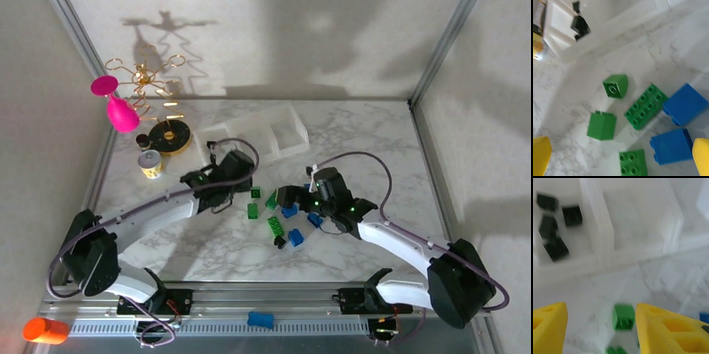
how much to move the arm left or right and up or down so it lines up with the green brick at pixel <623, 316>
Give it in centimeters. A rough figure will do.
Right by 3cm, then down by 10cm
